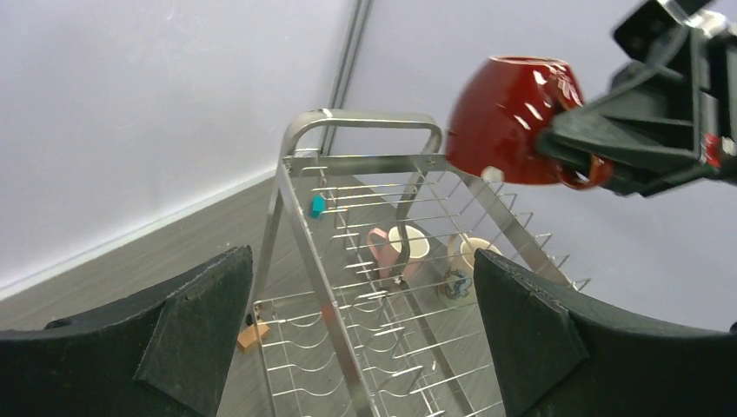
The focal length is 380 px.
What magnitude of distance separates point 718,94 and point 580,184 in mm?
93

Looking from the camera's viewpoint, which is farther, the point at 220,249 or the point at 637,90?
the point at 220,249

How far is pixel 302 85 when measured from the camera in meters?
0.857

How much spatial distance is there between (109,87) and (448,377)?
716mm

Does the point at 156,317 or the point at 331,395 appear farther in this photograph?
the point at 331,395

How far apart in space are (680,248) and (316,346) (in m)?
0.666

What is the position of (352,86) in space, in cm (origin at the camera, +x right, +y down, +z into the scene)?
(-4.0, -31.5, 94.8)

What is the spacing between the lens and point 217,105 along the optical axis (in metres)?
0.702

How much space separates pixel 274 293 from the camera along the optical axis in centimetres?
69.8

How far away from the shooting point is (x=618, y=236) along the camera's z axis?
716 millimetres

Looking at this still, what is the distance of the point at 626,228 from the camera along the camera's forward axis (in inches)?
27.65

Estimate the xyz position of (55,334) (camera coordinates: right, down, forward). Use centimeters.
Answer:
(-5.4, 2.1, 6.4)

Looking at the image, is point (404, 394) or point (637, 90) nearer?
point (637, 90)

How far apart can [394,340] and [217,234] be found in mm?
407

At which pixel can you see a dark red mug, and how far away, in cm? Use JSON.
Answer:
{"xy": [504, 117], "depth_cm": 26.8}

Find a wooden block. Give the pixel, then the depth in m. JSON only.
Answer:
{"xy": [252, 334], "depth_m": 0.605}

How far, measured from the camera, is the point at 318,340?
65.3 cm

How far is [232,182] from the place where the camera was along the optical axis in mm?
857

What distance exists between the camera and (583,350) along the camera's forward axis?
2.94 inches
